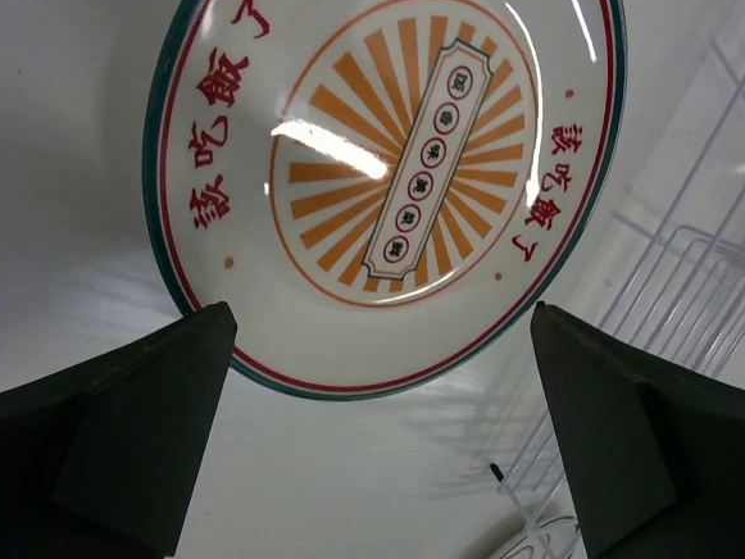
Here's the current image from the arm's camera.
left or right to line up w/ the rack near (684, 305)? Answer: Right.
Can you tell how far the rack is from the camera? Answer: Approximately 42.0 centimetres.
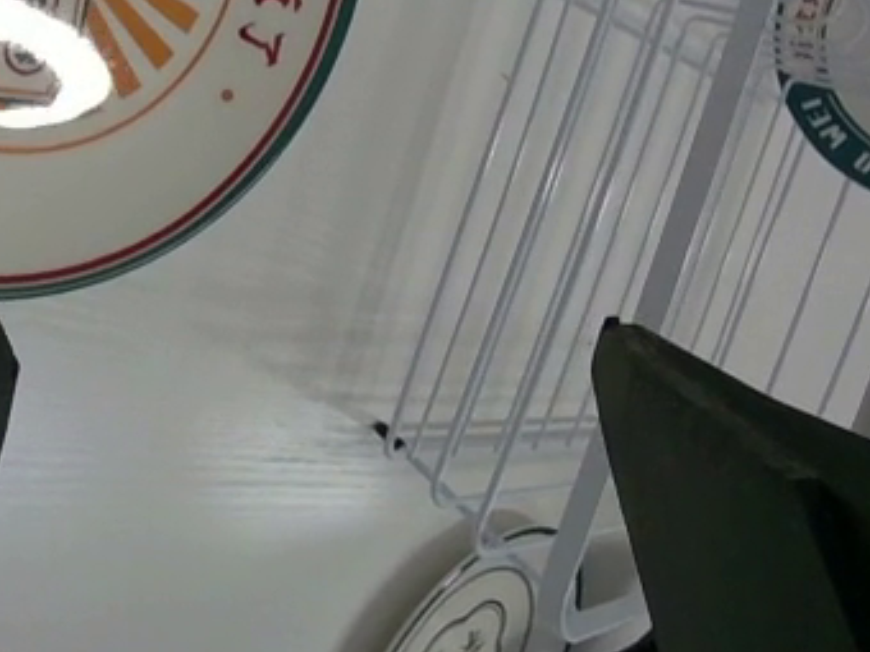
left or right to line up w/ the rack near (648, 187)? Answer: Right.
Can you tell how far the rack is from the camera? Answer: Approximately 50.2 centimetres.
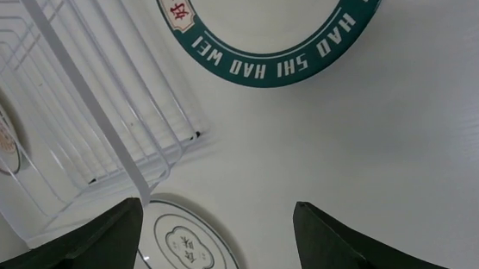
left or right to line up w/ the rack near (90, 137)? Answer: Left.
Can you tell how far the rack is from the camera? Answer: Approximately 45.8 centimetres.
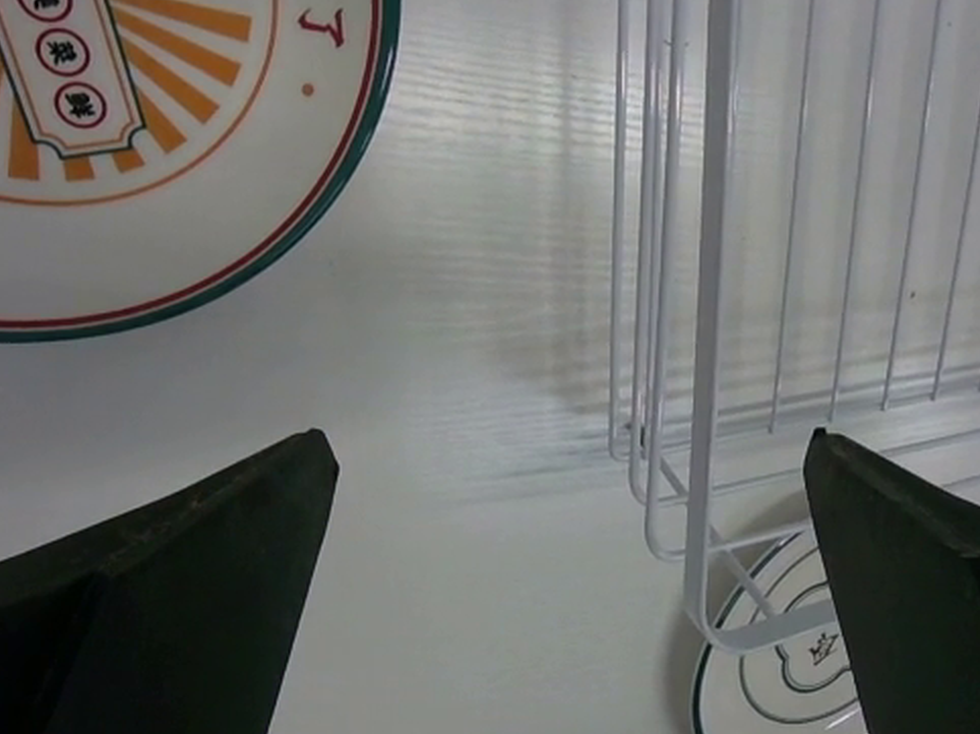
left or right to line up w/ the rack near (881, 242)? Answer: Right.
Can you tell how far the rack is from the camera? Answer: Approximately 35.4 centimetres.
